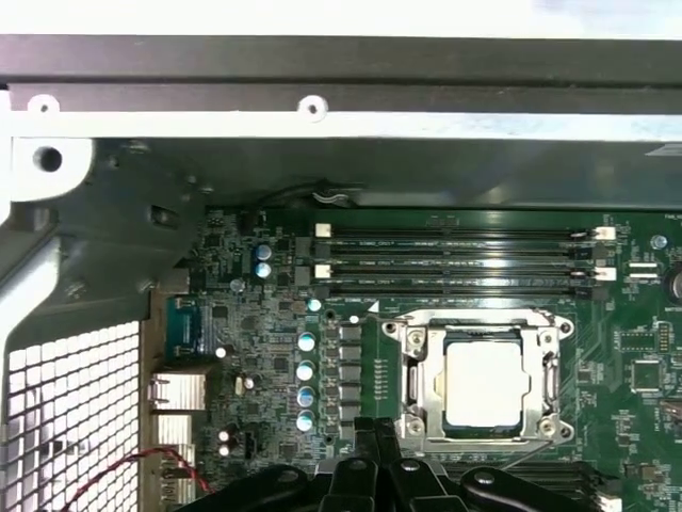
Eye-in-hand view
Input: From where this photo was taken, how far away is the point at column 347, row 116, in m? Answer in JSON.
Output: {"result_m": 0.078}
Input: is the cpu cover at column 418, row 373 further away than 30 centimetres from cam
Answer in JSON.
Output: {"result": false}
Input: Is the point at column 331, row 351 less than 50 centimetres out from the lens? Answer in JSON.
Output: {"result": true}
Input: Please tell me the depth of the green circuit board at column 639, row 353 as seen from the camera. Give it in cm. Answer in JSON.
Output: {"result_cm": 22.6}
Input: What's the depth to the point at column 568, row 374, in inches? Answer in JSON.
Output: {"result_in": 8.9}
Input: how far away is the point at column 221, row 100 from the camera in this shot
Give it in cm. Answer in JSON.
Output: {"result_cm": 7.7}
